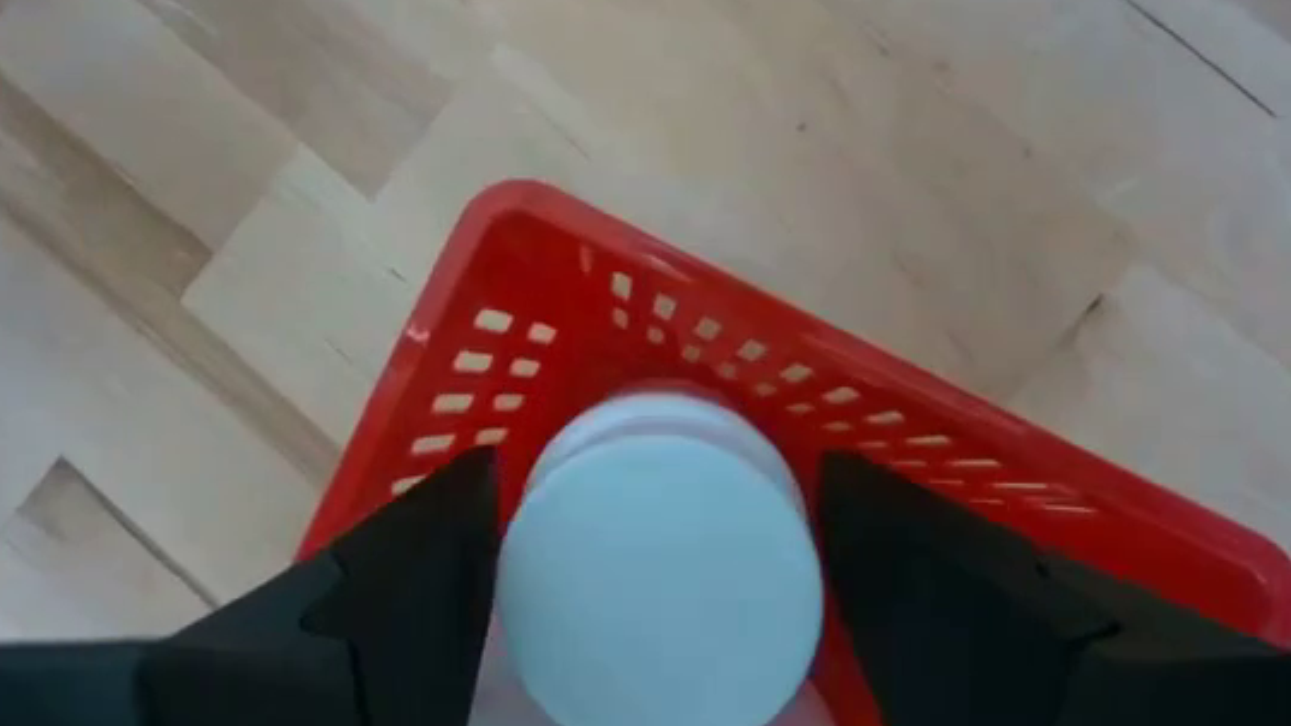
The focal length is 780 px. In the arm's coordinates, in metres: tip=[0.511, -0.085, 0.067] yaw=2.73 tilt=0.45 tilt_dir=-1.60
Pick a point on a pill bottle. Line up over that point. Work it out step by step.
Pill bottle: pixel (655, 568)
Where the gripper would land: (663, 483)
Error right in the image ≈ 0.002 m
Error up in the image ≈ -0.007 m
Image right, in the arm's axes = (cos(yaw), sin(yaw)) = (cos(2.73), sin(2.73)) = (-0.916, 0.400)
Image up, in the arm's axes = (-sin(yaw), cos(yaw)) = (-0.400, -0.916)
Move = error right * image right + error up * image up = 0.002 * (-0.916, 0.400) + (-0.007) * (-0.400, -0.916) = (0.001, 0.007) m
Goal = tip + move = (0.511, -0.085) + (0.001, 0.007) = (0.512, -0.078) m
Distance to move = sqrt(0.001^2 + 0.007^2) = 0.007 m
Lined up before the move (within 0.02 m)? 0.007 < 0.02, so yes
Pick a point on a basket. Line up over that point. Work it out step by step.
Basket: pixel (534, 231)
Where the gripper would land: (663, 483)
Error right in the image ≈ -0.016 m
Error up in the image ≈ 0.034 m
Image right, in the arm's axes = (cos(yaw), sin(yaw)) = (cos(2.73), sin(2.73)) = (-0.916, 0.400)
Image up, in the arm's axes = (-sin(yaw), cos(yaw)) = (-0.400, -0.916)
Move = error right * image right + error up * image up = -0.016 * (-0.916, 0.400) + 0.034 * (-0.400, -0.916) = (0.001, -0.038) m
Goal = tip + move = (0.511, -0.085) + (0.001, -0.038) = (0.512, -0.123) m
Distance to move = sqrt(0.001^2 + (-0.038)^2) = 0.038 m
Lined up before the move (within 0.02 m)? 0.038 >= 0.02, so no
